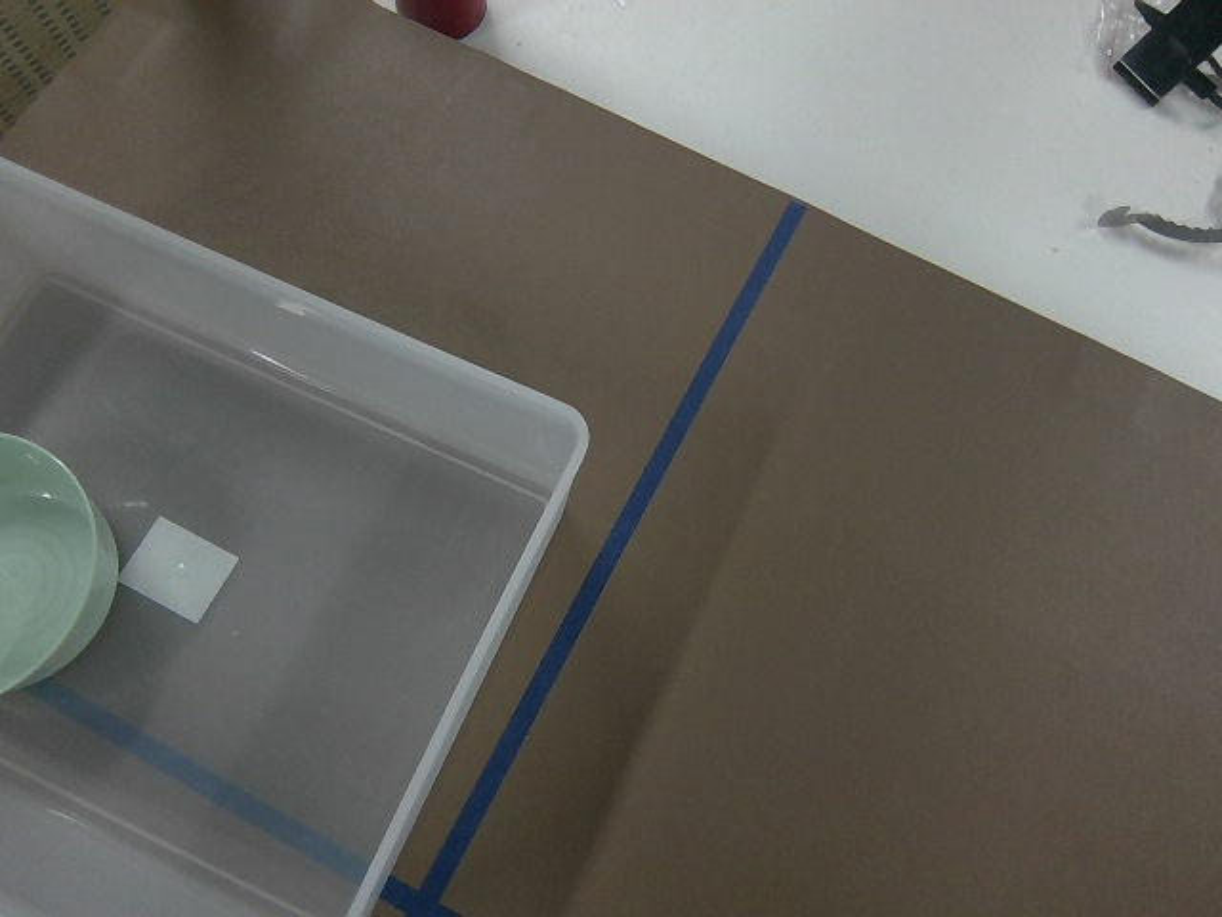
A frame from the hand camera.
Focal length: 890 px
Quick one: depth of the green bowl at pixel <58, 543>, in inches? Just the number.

16.3

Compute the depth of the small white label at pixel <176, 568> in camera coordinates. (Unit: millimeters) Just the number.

416

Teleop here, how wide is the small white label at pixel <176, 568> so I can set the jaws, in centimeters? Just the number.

4.4

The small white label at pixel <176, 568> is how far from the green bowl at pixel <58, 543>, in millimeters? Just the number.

57

